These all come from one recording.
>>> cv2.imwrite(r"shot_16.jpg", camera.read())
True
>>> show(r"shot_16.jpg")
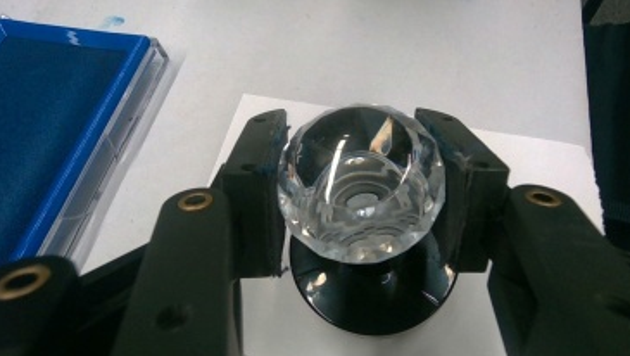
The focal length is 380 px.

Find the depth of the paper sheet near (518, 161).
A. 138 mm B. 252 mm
A

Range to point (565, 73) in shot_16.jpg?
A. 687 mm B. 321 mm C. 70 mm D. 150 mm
D

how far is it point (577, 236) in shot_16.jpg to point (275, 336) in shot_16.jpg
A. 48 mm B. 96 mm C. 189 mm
B

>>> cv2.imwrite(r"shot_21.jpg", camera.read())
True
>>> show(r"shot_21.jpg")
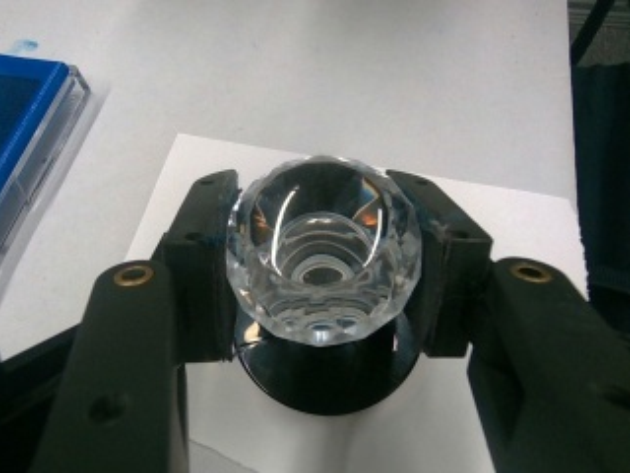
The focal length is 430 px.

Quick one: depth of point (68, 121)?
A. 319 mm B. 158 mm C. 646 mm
B

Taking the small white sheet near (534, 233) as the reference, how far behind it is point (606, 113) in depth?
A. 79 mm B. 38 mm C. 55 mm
A

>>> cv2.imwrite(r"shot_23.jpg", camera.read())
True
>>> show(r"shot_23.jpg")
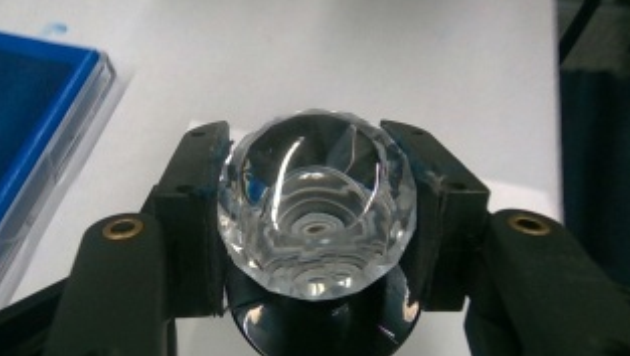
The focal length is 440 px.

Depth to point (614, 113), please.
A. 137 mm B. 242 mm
B

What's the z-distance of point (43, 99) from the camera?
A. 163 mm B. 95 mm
A

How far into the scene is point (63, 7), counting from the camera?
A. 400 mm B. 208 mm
B

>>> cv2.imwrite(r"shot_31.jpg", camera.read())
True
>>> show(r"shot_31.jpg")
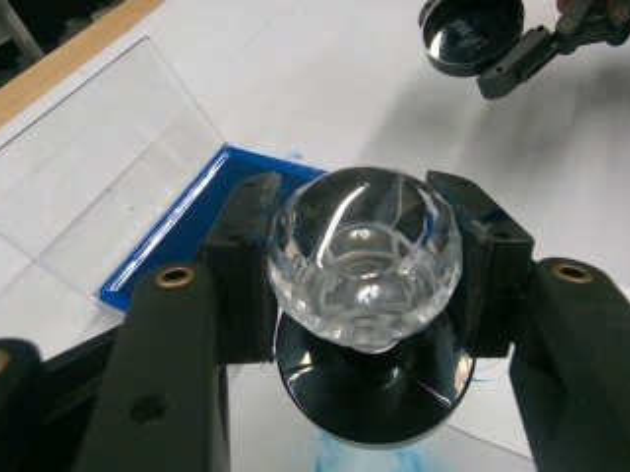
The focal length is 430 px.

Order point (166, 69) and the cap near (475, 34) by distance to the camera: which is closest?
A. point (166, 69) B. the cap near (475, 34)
B

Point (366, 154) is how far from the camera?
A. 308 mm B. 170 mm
A

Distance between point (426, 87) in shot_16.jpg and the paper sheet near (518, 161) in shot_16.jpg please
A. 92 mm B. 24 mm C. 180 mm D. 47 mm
D

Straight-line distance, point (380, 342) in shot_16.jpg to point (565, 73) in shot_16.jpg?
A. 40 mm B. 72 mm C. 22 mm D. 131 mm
D

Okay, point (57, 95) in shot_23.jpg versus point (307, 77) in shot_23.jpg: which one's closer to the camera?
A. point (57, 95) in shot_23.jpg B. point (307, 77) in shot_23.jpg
A

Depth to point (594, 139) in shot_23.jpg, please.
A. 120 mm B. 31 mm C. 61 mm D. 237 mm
D

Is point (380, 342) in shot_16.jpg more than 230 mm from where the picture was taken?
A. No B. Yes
A

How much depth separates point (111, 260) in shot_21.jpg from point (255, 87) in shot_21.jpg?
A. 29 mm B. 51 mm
A

